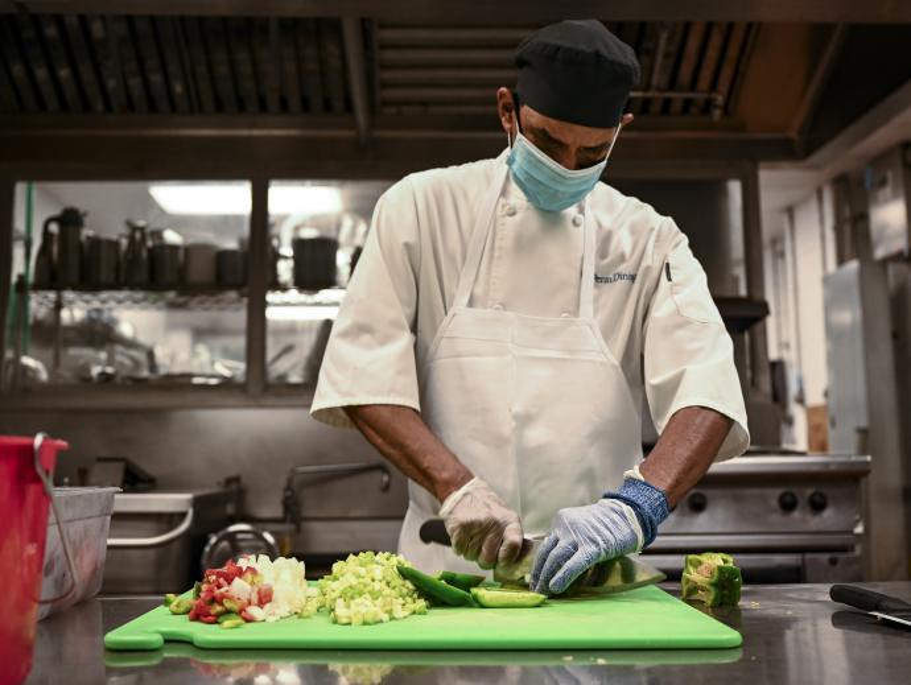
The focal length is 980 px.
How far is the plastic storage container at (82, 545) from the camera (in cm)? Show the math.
Edge pixels: (87, 486), (66, 608)
Actual size ≈ 16.2 cm
Size in the image = √((87 - 66)² + (608 - 486)²) = 124 px
Distance from the camera = focal length × actual size / size in the image = 980 × 16.2 / 124 = 128.0 cm
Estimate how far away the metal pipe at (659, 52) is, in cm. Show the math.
Edge pixels: (665, 22), (654, 90)
Actual size ≈ 24.3 cm
Size in the image = √((665 - 654)² + (90 - 22)²) = 69 px
Distance from the camera = focal length × actual size / size in the image = 980 × 24.3 / 69 = 345.1 cm
